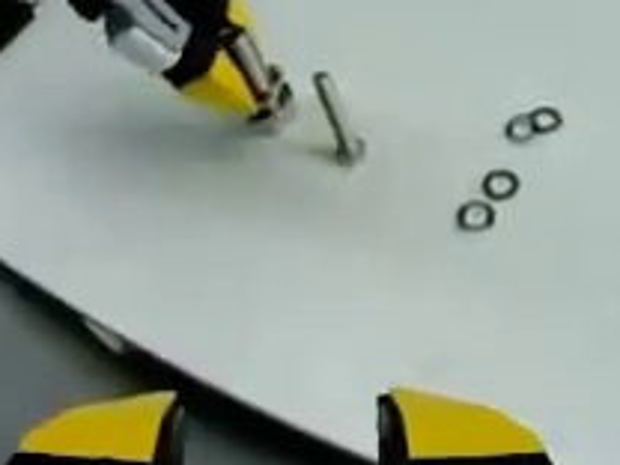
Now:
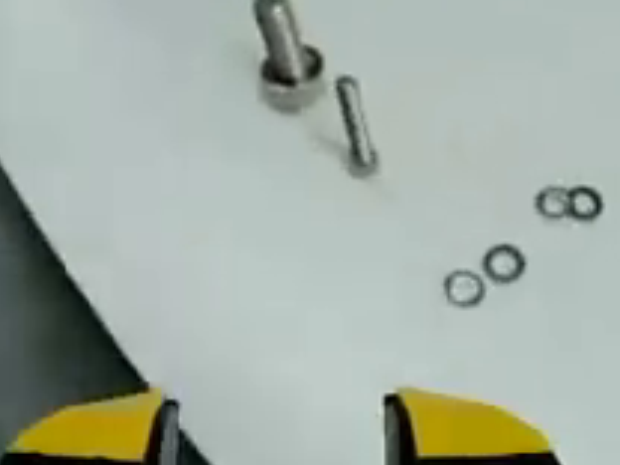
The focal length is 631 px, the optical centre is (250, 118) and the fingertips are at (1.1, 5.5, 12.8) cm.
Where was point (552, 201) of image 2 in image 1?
[520, 126]
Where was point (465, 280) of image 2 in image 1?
[472, 210]
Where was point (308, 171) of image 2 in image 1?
[302, 174]
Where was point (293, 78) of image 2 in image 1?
[267, 102]
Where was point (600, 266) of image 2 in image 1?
[577, 163]
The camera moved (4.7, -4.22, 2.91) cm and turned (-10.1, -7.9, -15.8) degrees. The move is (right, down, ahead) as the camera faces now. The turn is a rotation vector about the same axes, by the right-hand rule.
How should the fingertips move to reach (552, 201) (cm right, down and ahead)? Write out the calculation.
In image 1: (520, 126)
Lens distortion: large, but it mostly cancels out here
With the camera's turn undone = (520, 126) rotated by (10.1, 7.9, 15.8) degrees = (632, 104)
Disparity in y = 104 - 201 = -97 px
Pixels from centre = 104 - 118 = -14 px
Depth = (focal length * move down - pixels from centre * move ahead) / disparity = (631 * (-4.22) - (-14) * 2.91) / (-97) = (-2662.82 - (-40.74)) / (-97) = -2622.08 / (-97) = 27.0 cm
Right of the camera ≈ 14.1 cm
Down from the camera ≈ 3.9 cm
From the fingertips = (right, down, depth) - fingertips = (14.1, 3.9, 27.0) - (1.1, 5.5, 12.8) = (13.0, -1.6, 14.2) cm
Would the fingertips close on that exact spot? no
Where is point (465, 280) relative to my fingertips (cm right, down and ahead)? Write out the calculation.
In image 1: (472, 210)
Lens distortion: large, but it mostly cancels out here
With the camera's turn undone = (472, 210) rotated by (10.1, 7.9, 15.8) degrees = (549, 173)
Disparity in y = 173 - 280 = -107 px
Pixels from centre = 173 - 118 = 55 px
Depth = (focal length * move down - pixels from centre * move ahead) / disparity = (631 * (-4.22) - 55 * 2.91) / (-107) = (-2662.82 - 160.05) / (-107) = -2822.87 / (-107) = 26.4 cm
Right of the camera ≈ 9.6 cm
Down from the camera ≈ 7.3 cm
From the fingertips = (right, down, depth) - fingertips = (9.6, 7.3, 26.4) - (1.1, 5.5, 12.8) = (8.5, 1.8, 13.6) cm
Would the fingertips close on that exact spot? no
